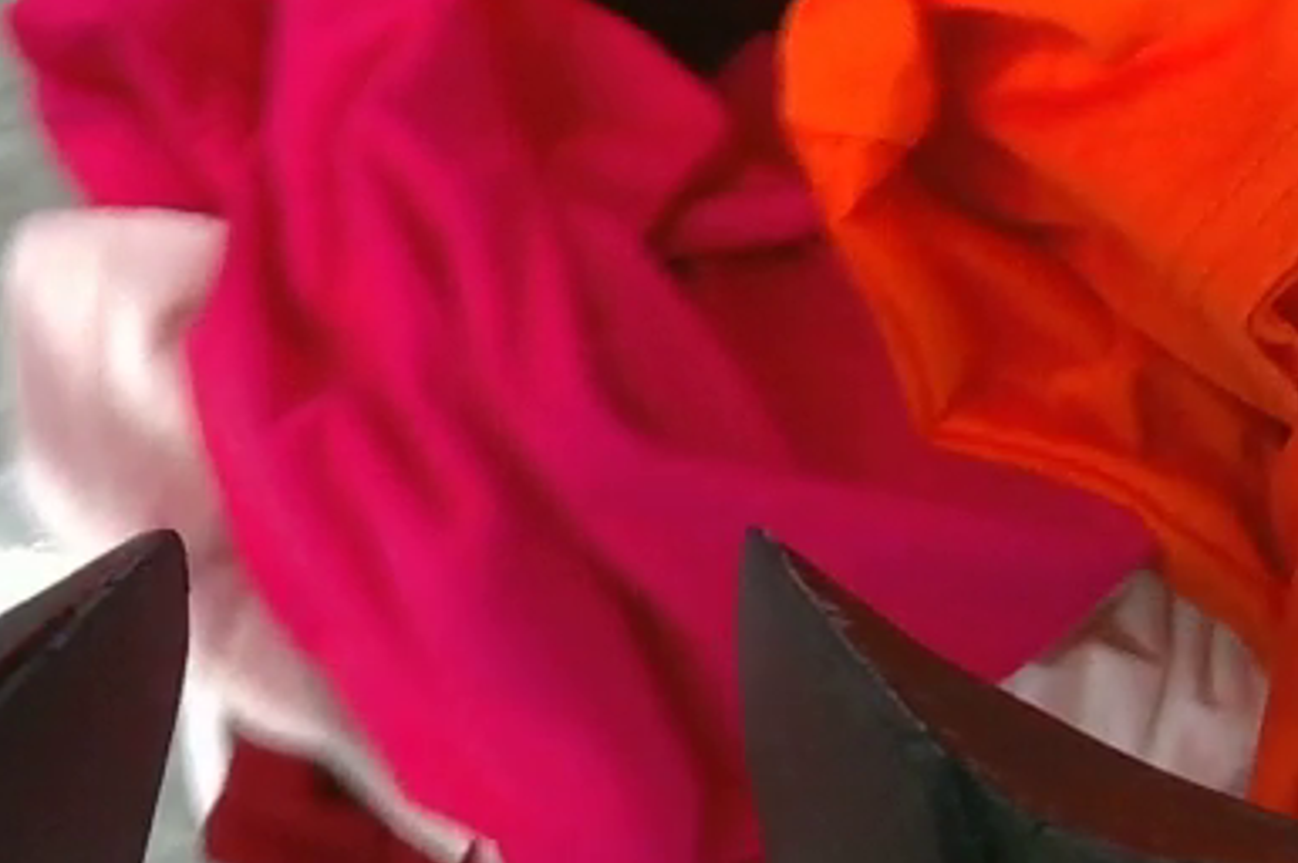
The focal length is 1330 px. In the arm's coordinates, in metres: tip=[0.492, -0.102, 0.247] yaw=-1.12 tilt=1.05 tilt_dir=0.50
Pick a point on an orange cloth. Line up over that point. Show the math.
Orange cloth: at (1174, 153)
Where the gripper would land: (502, 583)
Error right in the picture ≈ 0.098 m
Error up in the picture ≈ 0.059 m
Picture right, in the arm's axes = (cos(yaw), sin(yaw)) = (cos(-1.12), sin(-1.12)) = (0.436, -0.900)
Picture up, in the arm's axes = (-sin(yaw), cos(yaw)) = (0.900, 0.436)
Move = error right * picture right + error up * picture up = 0.098 * (0.436, -0.900) + 0.059 * (0.900, 0.436) = (0.096, -0.062) m
Target = tip + move = (0.492, -0.102) + (0.096, -0.062) = (0.588, -0.164) m
Length of the move = sqrt(0.096^2 + (-0.062)^2) = 0.114 m
Already lined up (within 0.02 m)? 0.114 >= 0.02, so no
